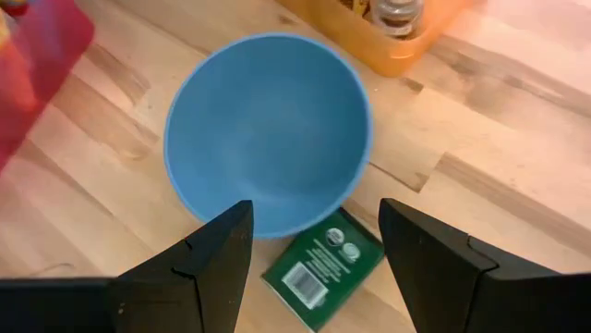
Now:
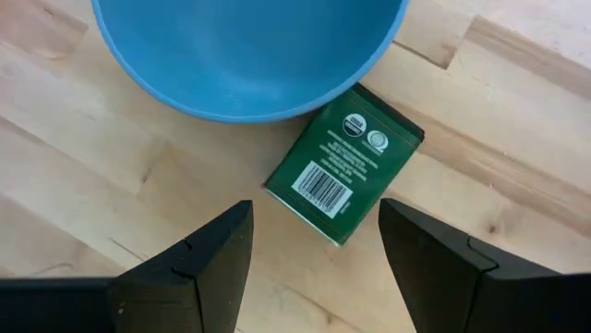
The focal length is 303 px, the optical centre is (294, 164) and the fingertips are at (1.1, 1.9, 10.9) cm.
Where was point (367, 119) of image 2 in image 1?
[344, 233]
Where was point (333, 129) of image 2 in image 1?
[318, 238]
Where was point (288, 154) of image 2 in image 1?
[283, 254]
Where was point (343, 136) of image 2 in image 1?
[324, 244]
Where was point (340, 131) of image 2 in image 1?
[323, 240]
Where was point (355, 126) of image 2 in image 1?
[334, 237]
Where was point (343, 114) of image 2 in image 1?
[326, 227]
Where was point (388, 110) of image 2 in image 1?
[361, 229]
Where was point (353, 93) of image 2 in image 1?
[335, 212]
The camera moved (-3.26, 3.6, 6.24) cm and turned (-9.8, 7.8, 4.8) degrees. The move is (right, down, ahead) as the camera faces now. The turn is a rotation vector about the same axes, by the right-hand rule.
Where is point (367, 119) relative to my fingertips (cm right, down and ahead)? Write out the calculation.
Same point in image 1: (344, 233)
Lens distortion: small
Corrected for the turn = (344, 233) rotated by (9.8, -7.8, -4.8) degrees = (305, 177)
Parallax in x = 305 − 367 = -62 px
Pixels from centre = 305 − 294 = 11 px
Depth = (focal length × move right − pixels from centre × move ahead) ÷ parallax = (303 × (-3.26) − 11 × 6.24) ÷ (-62) = (-987.78 − 68.64) ÷ (-62) = -1056.42 ÷ (-62) = 17.0 cm
Right of the camera = (x − centre x) × depth ÷ focal length = (367 − 294) × 17.0 ÷ 303 = 4.1 cm
Down from the camera = (y − centre y) × depth ÷ focal length = (119 − 164) × 17.0 ÷ 303 = -2.5 cm
Offset = (right, down, depth) − fingertips = (4.1, -2.5, 17.0) − (1.1, 1.9, 10.9) = (3.0, -4.4, 6.1) cm
Is that point where the fingertips would close? no
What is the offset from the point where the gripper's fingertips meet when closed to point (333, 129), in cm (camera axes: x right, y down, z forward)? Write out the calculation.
Same point in image 1: (318, 238)
Lens distortion: small
Corrected for the turn = (318, 238) rotated by (9.8, -7.8, -4.8) degrees = (280, 184)
Parallax in y = 184 − 129 = 55 px
Pixels from centre = 184 − 164 = 20 px
Depth = (focal length × move down − pixels from centre × move ahead) ÷ parallax = (303 × 3.6 − 20 × 6.24) ÷ 55 = (1090.8 − 124.8) ÷ 55 = 966 ÷ 55 = 17.6 cm
Right of the camera = (x − centre x) × depth ÷ focal length = (333 − 294) × 17.6 ÷ 303 = 2.3 cm
Down from the camera = (y − centre y) × depth ÷ focal length = (129 − 164) × 17.6 ÷ 303 = -2.0 cm
Offset = (right, down, depth) − fingertips = (2.3, -2.0, 17.6) − (1.1, 1.9, 10.9) = (1.2, -3.9, 6.7) cm
Is that point where the fingertips would close? no
